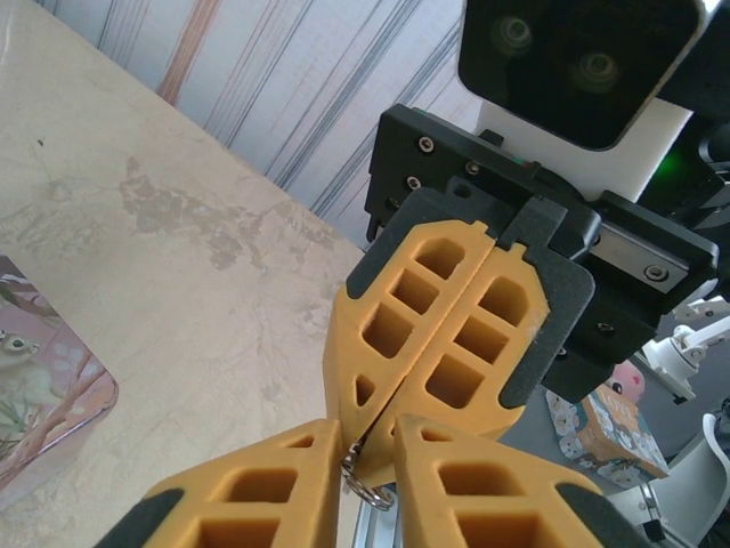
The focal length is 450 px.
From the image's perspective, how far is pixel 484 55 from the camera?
10.0cm

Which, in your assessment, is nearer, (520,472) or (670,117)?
(520,472)

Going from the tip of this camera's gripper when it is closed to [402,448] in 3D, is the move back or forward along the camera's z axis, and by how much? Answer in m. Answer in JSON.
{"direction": "back", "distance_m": 0.017}

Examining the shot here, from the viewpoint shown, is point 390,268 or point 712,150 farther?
point 712,150

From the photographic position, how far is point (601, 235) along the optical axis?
0.417 feet

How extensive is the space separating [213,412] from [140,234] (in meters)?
0.201

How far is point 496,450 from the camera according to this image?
0.240ft

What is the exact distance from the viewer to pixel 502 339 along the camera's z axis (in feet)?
0.340

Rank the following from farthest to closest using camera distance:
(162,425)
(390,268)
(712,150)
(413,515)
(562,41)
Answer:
(162,425)
(712,150)
(390,268)
(562,41)
(413,515)

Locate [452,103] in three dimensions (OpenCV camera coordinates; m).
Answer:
(0.131, -0.240, 0.633)

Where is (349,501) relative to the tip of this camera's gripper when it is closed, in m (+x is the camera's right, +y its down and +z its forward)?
(-0.011, 0.176, 0.309)

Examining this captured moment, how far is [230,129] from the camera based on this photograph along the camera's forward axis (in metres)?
0.708

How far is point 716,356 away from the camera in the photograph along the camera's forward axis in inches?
42.67

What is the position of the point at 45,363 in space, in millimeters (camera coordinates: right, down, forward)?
(-174, 51, 243)

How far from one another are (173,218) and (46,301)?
244 millimetres

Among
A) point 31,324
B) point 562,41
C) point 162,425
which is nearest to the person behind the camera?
point 562,41

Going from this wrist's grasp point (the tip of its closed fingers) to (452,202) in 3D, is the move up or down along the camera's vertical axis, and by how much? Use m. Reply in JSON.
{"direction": "up", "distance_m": 0.053}

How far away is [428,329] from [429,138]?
0.060m

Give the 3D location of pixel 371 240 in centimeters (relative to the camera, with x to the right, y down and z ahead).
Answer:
(0.4, -1.2, 17.9)

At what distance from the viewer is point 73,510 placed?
0.279 metres

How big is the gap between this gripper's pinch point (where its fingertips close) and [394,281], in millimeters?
36

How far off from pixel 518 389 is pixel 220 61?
27.44 inches

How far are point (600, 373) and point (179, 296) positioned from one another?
0.388 m

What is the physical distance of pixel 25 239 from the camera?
37.4cm

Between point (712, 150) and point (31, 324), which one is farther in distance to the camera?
point (31, 324)

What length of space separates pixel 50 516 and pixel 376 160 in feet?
0.977

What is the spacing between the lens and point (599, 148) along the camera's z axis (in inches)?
3.95
